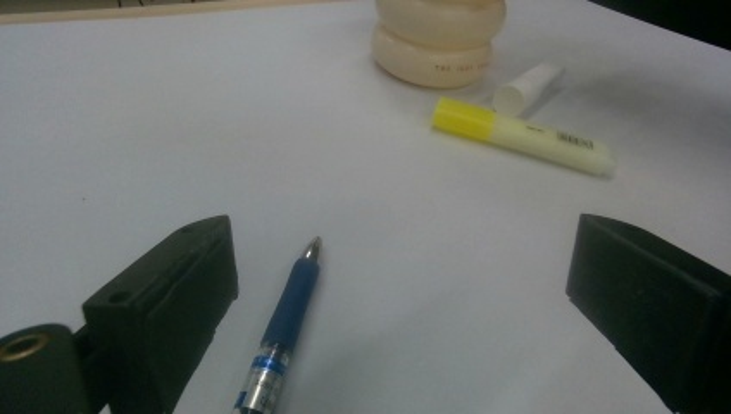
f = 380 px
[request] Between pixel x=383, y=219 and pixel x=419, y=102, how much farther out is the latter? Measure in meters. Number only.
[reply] 0.091
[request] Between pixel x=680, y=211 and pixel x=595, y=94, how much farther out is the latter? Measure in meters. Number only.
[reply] 0.107
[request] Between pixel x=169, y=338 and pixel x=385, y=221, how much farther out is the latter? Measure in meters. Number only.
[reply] 0.130
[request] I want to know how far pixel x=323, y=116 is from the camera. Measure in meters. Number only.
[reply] 0.259
